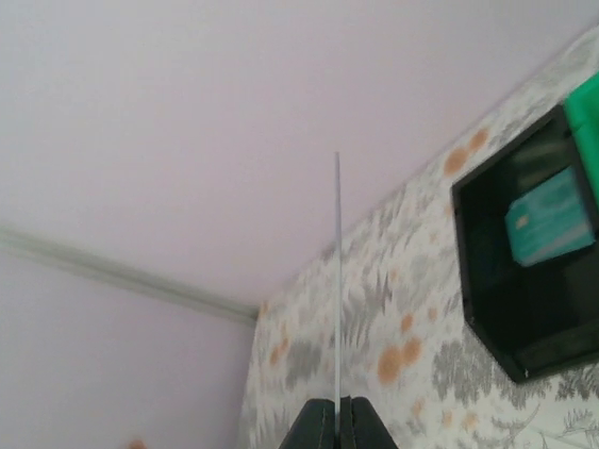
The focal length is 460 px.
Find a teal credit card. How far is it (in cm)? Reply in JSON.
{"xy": [547, 223], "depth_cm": 38.5}
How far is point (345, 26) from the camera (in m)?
0.470
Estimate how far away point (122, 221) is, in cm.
78.9
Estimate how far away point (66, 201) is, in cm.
75.1
